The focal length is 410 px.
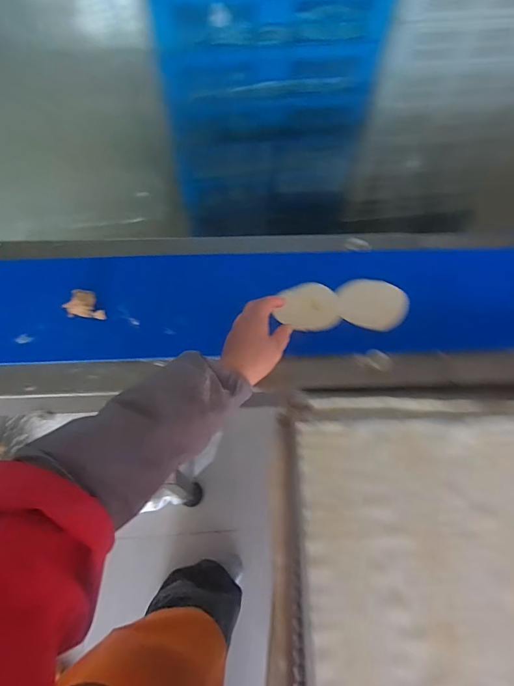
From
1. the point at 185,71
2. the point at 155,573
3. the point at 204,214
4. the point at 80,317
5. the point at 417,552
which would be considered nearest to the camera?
the point at 417,552

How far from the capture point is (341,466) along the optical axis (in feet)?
1.637

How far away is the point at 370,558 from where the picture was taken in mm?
452

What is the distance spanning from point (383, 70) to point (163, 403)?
1219 mm

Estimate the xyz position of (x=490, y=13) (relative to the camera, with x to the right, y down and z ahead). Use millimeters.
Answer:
(599, -845, 1044)

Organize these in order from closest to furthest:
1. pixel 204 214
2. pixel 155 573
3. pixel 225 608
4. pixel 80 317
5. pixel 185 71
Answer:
pixel 80 317, pixel 225 608, pixel 185 71, pixel 155 573, pixel 204 214

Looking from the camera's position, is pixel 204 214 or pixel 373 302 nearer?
pixel 373 302

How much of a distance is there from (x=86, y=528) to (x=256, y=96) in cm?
122.3

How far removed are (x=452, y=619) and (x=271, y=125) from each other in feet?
4.354

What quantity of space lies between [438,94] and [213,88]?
2.261 ft

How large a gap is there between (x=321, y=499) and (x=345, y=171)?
1.354 meters

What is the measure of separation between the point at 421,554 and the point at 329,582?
0.354 ft

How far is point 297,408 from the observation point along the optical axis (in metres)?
0.539

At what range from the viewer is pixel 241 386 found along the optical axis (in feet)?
1.492

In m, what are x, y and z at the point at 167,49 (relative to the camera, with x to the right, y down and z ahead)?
(-0.221, -0.725, 1.008)

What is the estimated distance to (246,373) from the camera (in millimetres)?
466

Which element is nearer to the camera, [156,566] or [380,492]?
[380,492]

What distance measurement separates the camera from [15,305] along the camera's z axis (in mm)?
663

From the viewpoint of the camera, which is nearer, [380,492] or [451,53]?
[380,492]

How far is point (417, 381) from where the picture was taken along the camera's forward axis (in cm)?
65.6

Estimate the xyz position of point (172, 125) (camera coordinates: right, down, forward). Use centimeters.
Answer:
(-25.8, -66.3, 124.6)

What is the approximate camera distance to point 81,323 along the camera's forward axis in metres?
0.669

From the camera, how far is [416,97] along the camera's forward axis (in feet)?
4.116
